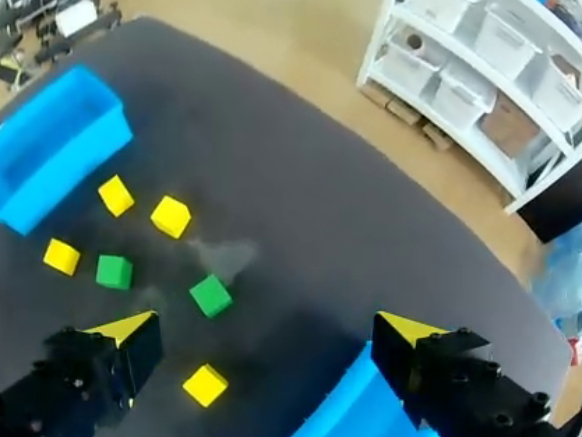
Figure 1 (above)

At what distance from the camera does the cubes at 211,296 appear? 10.5 in
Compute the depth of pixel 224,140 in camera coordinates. 15.0 in
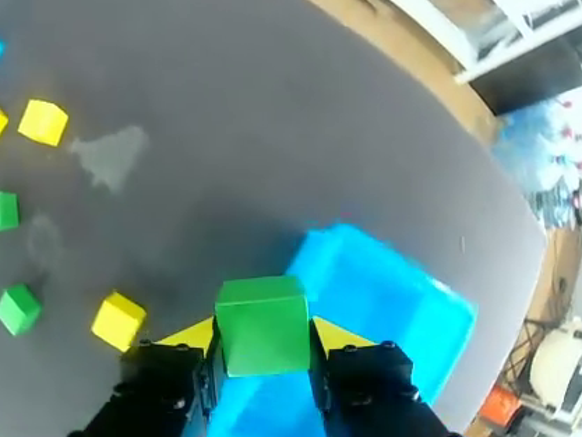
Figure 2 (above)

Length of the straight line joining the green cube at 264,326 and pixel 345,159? 7.5 in
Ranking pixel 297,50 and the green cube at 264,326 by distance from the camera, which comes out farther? Pixel 297,50
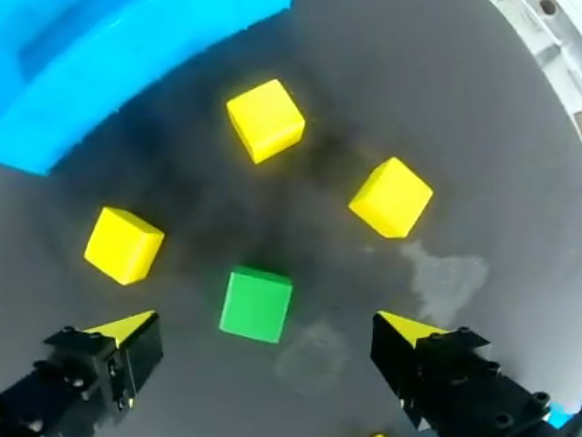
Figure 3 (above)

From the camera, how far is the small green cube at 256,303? 5.2 in
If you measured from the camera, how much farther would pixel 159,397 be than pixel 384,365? 2.2 in
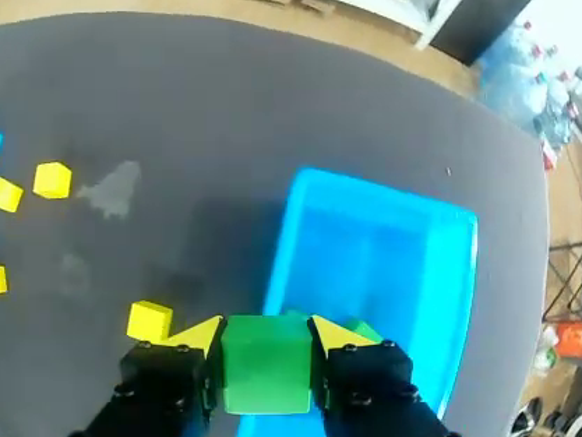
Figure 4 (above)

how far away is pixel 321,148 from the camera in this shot 11.5 in
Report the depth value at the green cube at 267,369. 3.7 in
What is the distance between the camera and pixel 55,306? 8.9 in
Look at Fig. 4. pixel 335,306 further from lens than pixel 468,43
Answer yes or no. No
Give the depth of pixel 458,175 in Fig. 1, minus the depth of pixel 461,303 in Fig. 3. 46.4 in
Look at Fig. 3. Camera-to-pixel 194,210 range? 6.3 in
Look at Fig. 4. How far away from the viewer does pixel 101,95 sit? 10.9 in
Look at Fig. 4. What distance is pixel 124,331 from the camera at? 9.2 in
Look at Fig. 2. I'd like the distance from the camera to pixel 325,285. 9.6 in
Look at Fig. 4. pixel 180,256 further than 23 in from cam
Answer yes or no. No
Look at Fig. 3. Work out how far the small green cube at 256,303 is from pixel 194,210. 2.6 in
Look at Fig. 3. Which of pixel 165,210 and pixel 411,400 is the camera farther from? Pixel 165,210
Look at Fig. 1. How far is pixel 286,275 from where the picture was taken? 12.3 in
